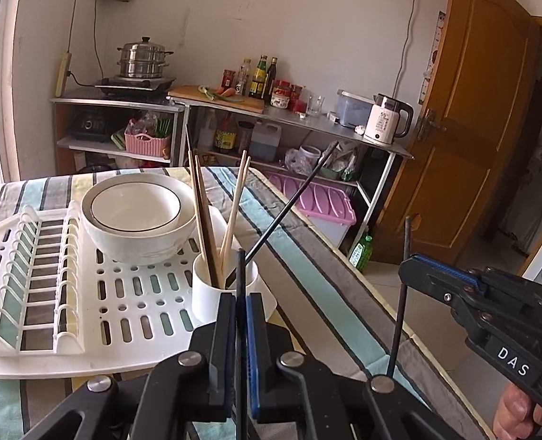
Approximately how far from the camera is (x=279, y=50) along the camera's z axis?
4.803ft

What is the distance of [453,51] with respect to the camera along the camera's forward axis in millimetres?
1096

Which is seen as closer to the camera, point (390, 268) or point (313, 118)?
point (313, 118)

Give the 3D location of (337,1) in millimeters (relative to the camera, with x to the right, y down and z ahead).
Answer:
(413, -1249, 1302)

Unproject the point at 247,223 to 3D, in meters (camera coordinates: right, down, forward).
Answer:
(-0.040, 0.007, 0.507)

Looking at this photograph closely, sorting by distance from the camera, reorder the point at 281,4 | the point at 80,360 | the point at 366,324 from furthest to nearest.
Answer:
the point at 281,4
the point at 366,324
the point at 80,360

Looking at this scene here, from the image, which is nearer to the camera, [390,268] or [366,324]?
[366,324]

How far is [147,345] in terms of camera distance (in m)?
0.257

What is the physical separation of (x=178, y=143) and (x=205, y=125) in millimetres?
302

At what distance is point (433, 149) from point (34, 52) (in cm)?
204.9

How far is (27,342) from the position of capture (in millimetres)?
203

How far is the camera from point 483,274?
0.161 metres

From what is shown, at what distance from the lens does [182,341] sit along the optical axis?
27.3cm

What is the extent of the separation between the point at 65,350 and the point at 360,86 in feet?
5.912

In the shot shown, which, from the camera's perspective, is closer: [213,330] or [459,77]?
[213,330]

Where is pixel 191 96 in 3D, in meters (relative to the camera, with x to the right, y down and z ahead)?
(-0.346, -0.554, 1.187)

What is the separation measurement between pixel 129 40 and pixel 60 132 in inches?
27.26

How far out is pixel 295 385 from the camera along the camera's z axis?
0.072 meters

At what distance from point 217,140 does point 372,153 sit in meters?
0.914

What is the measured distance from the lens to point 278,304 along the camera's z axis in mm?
369

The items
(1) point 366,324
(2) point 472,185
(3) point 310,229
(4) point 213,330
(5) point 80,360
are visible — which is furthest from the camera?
(2) point 472,185

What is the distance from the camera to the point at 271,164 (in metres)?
1.650

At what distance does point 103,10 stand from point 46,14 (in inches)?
20.68
